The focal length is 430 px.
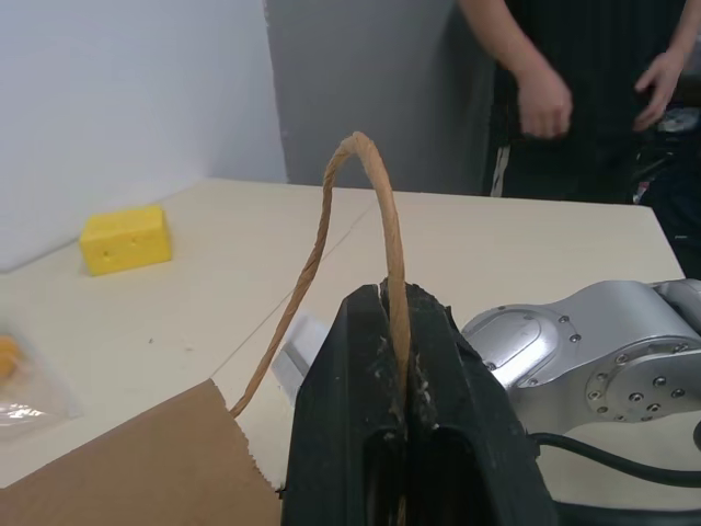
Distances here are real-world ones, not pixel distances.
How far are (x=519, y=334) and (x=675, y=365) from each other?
2.58 inches

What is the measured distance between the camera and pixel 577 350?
19.3cm

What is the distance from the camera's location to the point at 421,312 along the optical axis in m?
0.075

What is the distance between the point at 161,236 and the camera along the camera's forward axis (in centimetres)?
53.5

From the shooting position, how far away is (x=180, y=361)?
36.7 centimetres

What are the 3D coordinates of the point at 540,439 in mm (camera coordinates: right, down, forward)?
(102, 94, 229)

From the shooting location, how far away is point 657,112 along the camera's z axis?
84.7 cm

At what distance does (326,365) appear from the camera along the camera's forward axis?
0.067m

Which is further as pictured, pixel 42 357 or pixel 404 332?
pixel 42 357

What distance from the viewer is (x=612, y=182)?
2.945 ft

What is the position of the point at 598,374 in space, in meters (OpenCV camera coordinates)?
(0.109, 0.048, 0.188)

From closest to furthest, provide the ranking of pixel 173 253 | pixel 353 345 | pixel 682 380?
1. pixel 353 345
2. pixel 682 380
3. pixel 173 253

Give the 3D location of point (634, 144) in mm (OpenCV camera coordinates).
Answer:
(586, -250, 878)

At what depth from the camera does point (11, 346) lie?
378 millimetres

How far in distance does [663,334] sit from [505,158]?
842 millimetres

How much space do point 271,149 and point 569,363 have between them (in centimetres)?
91.0

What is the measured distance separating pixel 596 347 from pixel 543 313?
0.103ft

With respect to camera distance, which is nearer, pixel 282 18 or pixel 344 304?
pixel 344 304

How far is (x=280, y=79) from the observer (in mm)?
882

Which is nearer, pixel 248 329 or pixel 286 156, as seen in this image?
pixel 248 329

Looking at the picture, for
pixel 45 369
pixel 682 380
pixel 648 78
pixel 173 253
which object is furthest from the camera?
pixel 648 78

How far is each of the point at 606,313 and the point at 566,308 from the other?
18mm

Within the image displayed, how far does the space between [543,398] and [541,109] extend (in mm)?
752
